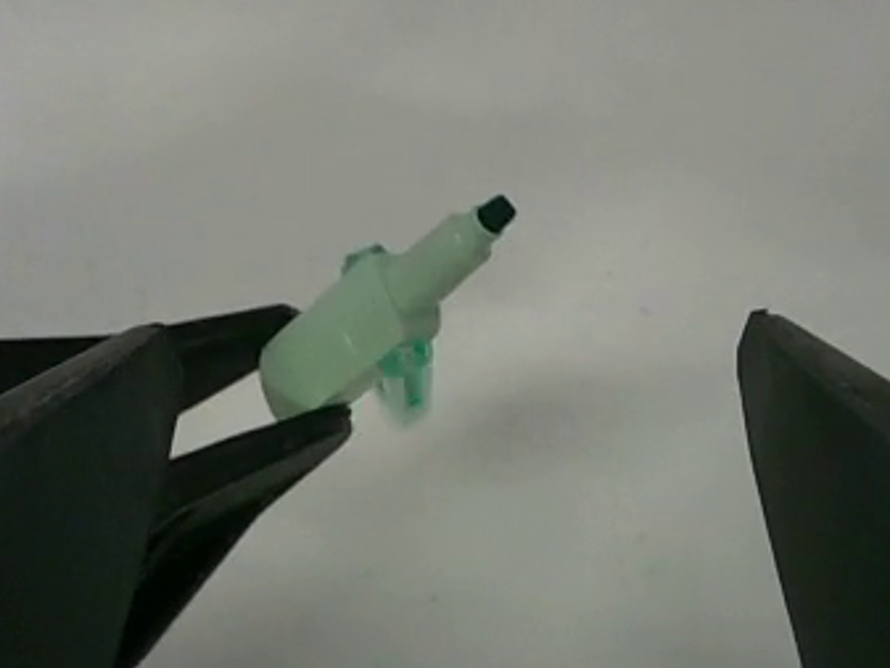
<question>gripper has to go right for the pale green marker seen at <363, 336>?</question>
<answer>No</answer>
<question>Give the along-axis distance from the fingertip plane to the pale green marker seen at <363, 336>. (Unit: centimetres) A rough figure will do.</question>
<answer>Something like 3 cm.</answer>
